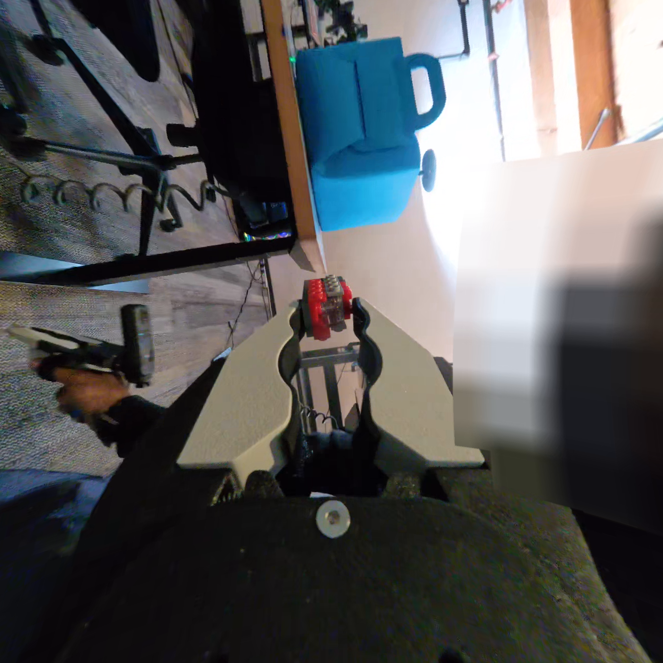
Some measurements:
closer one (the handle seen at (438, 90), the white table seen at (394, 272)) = handle
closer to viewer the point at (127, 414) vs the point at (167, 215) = point at (127, 414)
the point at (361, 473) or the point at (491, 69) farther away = point at (491, 69)
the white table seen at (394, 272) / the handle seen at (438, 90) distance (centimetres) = 263.8
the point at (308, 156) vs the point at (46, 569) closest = point at (46, 569)
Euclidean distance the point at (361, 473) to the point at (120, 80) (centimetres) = 177.6
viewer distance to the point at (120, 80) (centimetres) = 119.0
